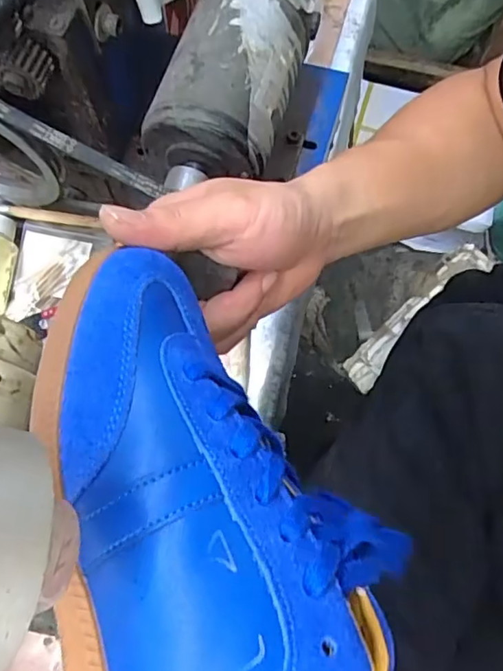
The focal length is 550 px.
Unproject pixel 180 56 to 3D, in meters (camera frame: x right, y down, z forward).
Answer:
(-0.047, -0.186, 0.355)

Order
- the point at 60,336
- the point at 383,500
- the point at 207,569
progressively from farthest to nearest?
the point at 383,500, the point at 60,336, the point at 207,569

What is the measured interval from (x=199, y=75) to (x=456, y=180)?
18.5cm

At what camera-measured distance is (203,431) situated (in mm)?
177

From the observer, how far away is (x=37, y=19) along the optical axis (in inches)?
11.95

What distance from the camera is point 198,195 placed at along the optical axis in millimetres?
247

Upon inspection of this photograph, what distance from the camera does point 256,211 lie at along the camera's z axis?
0.807 ft

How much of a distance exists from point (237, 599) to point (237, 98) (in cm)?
29.1

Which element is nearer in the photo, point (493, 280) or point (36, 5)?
point (36, 5)

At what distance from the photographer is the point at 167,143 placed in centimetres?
35.7

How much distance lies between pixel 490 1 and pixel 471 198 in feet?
3.62

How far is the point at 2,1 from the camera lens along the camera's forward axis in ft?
0.87

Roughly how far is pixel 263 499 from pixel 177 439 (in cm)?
3.2

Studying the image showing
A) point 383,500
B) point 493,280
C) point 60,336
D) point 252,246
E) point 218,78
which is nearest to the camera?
point 60,336

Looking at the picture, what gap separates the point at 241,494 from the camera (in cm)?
17.0

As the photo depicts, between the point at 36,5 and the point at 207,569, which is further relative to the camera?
the point at 36,5

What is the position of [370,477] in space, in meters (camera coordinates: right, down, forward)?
(0.096, 0.114, 0.456)

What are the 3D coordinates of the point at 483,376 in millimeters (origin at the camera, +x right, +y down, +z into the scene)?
(172, 30, 419)

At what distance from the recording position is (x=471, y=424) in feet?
1.40

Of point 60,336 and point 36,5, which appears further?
point 36,5

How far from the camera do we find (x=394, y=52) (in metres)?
1.29

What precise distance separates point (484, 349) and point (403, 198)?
14.8 centimetres

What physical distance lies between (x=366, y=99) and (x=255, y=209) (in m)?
1.17
